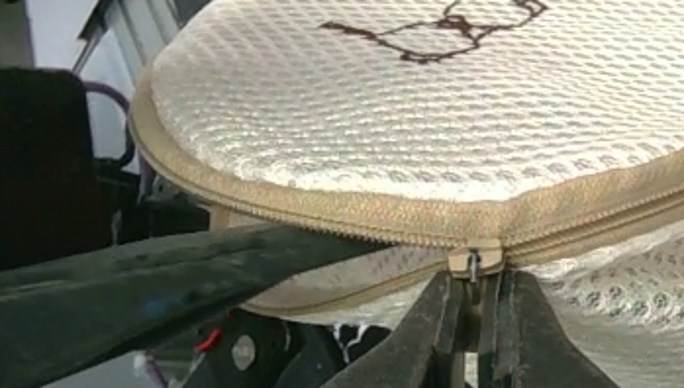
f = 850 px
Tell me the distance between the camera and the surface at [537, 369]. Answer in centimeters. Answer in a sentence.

From the viewpoint of this photo, the surface at [537, 369] is 9.2 cm away.

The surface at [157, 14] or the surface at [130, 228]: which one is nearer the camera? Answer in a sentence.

Of the surface at [157, 14] and the surface at [130, 228], the lower depth value goes to the surface at [130, 228].

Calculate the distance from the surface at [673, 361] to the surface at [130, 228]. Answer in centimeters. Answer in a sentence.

distance from the surface at [673, 361] to the surface at [130, 228] is roughly 36.7 cm

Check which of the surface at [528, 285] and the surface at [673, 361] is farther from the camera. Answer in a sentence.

Given the surface at [528, 285] and the surface at [673, 361], the farther one from the lens is the surface at [673, 361].

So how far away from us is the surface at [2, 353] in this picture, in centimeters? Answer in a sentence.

In this image, the depth of the surface at [2, 353] is roughly 13.3 cm.

